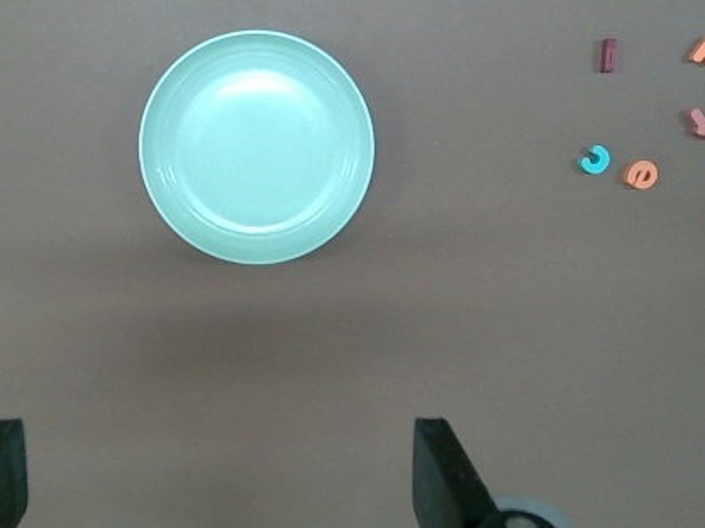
Prompt: Current distance from fingertips to the green plate near (255, 148)? Answer in centimetres.
Response: 41.8

